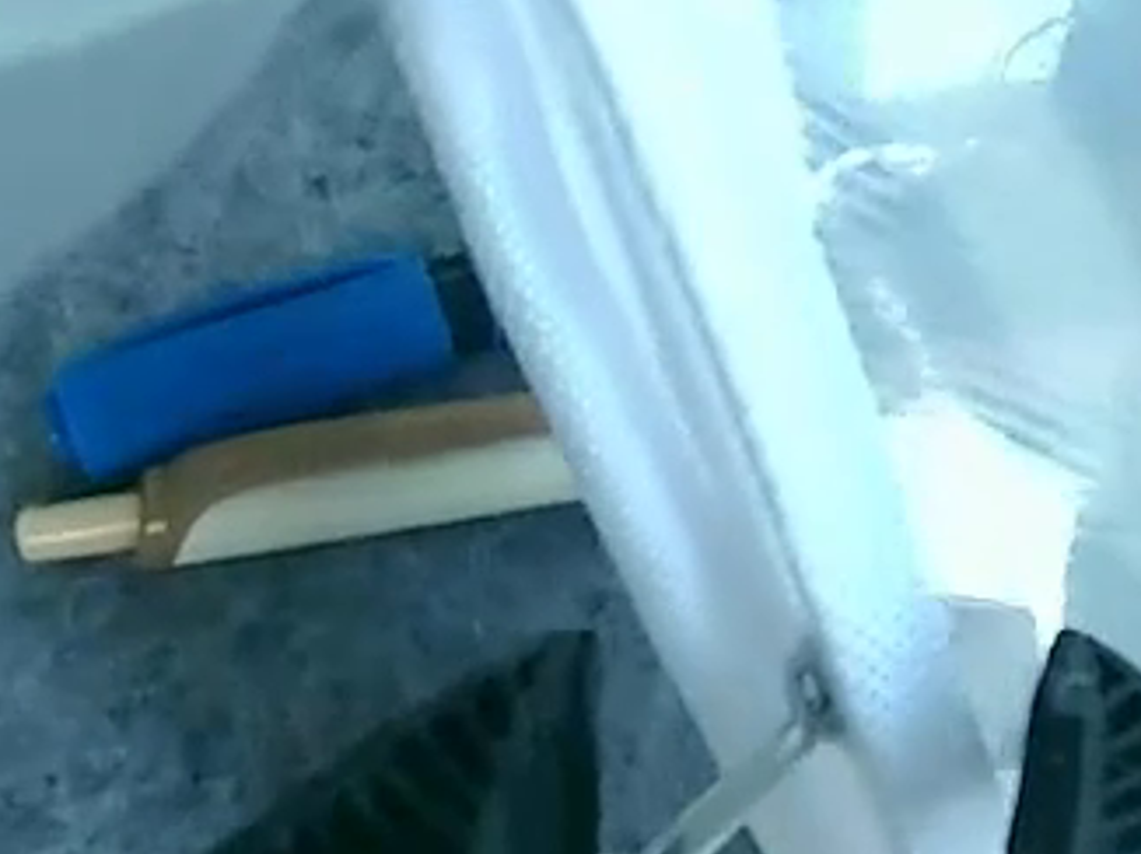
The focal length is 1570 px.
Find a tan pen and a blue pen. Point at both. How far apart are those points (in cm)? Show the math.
Tan pen: pixel (320, 491), depth: about 15.9 cm
Blue pen: pixel (253, 365), depth: about 16.1 cm
Difference in the image plane: about 1.5 cm
Depth difference = 16.1 - 15.9 = 0.2 cm
Total distance = sqrt(difference in the image plane^2 + depth difference^2) = sqrt(1.5^2 + 0.2^2) = 1.5 cm
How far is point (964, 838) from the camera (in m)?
0.122
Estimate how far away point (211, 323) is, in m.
0.162
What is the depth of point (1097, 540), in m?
0.177
